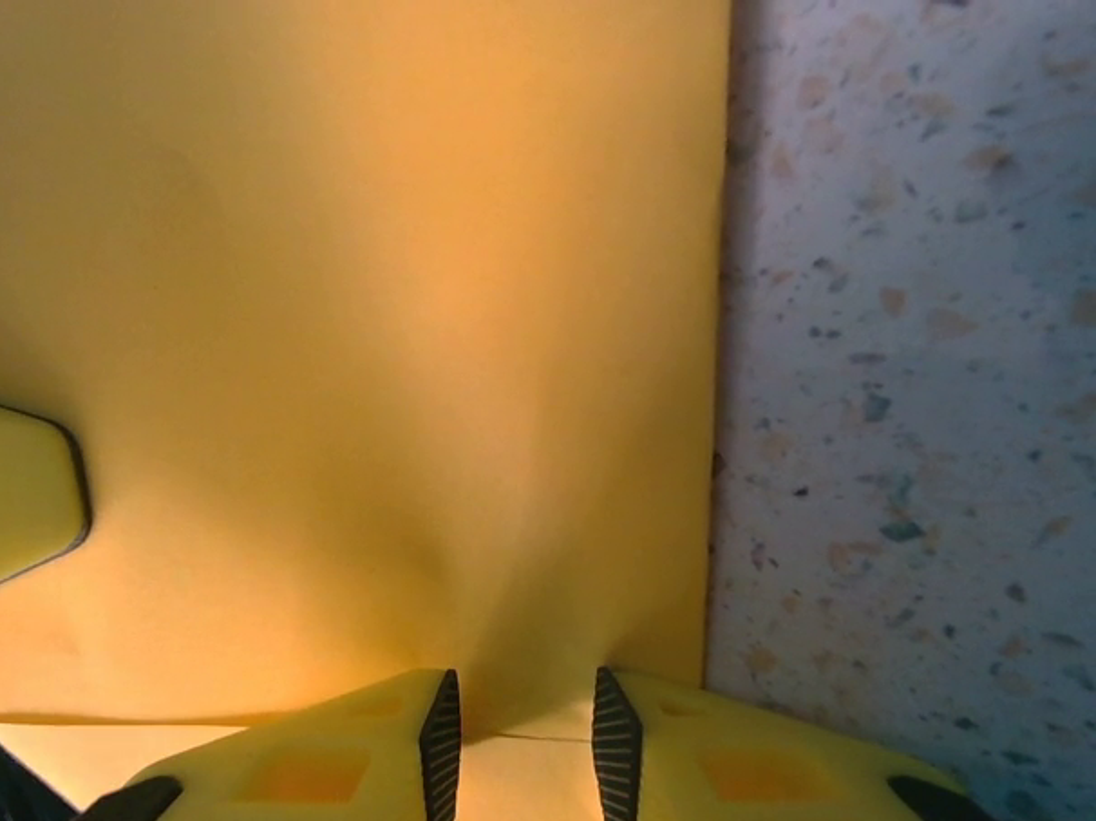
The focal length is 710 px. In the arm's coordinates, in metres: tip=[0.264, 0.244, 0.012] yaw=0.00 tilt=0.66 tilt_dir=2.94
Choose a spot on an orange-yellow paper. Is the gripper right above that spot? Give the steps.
Orange-yellow paper: at (349, 275)
Going straight down, the gripper lands at: (530, 704)
Gap right in the image ≈ -0.024 m
Gap up in the image ≈ 0.054 m
Image right, in the arm's axes = (cos(yaw), sin(yaw)) = (cos(0.00), sin(0.00)) = (1.000, 0.000)
Image up, in the arm's axes = (-sin(yaw), cos(yaw)) = (0.000, 1.000)
Move = gap right · image right + gap up · image up = -0.024 · (1.000, 0.000) + 0.054 · (0.000, 1.000) = (-0.024, 0.054) m
New position = tip + move = (0.264, 0.244) + (-0.024, 0.054) = (0.240, 0.298) m
Distance to move = √((-0.024)² + 0.054²) = 0.059 m
Lined up (within 0.02 m)? 0.059 ≥ 0.02, so no
